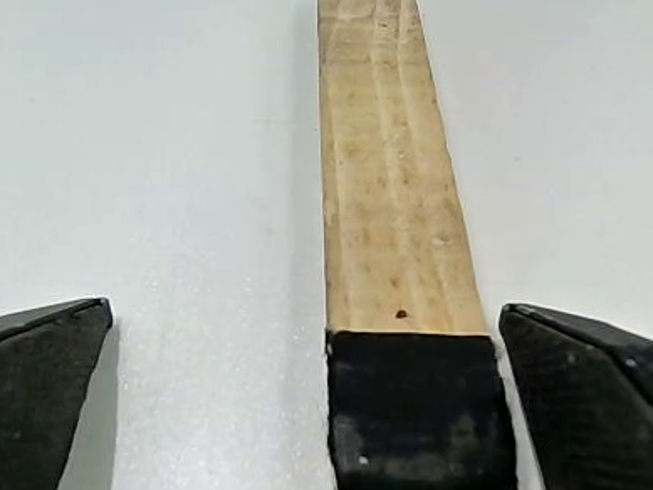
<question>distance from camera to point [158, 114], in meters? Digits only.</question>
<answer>0.136</answer>
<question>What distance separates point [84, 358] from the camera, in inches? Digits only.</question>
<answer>3.5</answer>
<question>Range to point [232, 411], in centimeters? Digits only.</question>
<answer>9.2</answer>
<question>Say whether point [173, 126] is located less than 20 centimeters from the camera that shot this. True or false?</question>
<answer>True.</answer>
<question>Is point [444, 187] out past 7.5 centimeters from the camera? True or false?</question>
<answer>True.</answer>
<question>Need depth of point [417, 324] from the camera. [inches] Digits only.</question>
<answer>3.5</answer>
